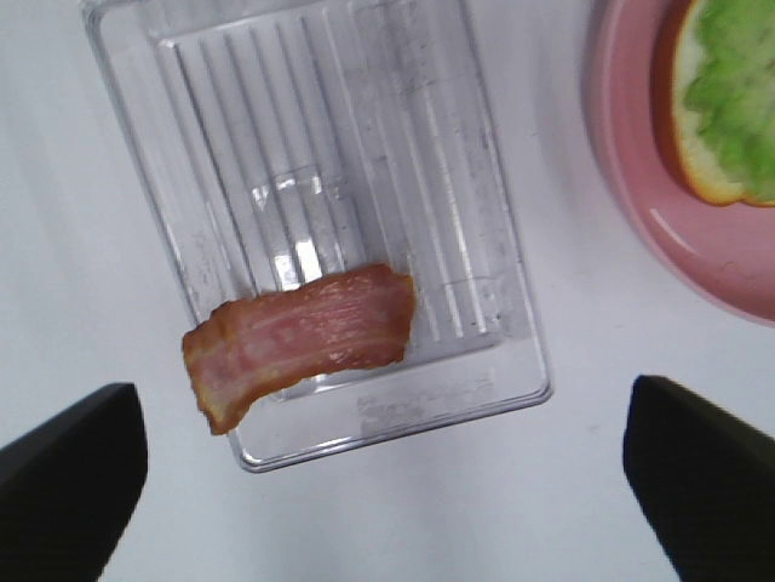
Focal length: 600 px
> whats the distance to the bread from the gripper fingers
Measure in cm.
21.1
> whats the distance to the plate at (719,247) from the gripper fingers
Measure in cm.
22.5
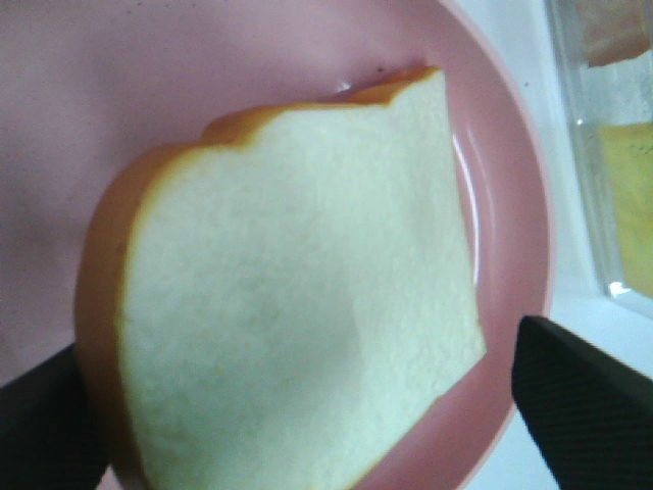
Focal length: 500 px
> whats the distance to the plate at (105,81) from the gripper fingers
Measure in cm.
9.7
